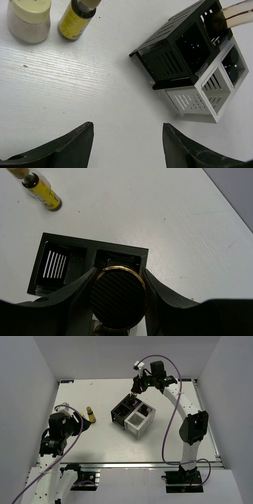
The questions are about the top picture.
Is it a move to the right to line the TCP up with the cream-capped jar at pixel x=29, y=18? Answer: no
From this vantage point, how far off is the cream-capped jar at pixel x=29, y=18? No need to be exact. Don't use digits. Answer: two hundred thirty millimetres
